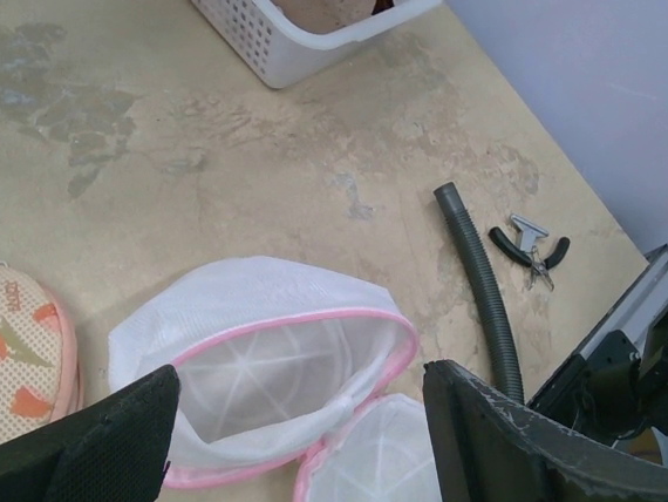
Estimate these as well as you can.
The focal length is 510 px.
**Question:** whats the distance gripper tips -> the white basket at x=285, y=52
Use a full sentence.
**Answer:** From the end effector fingertips to the white basket it is 37.5 centimeters.

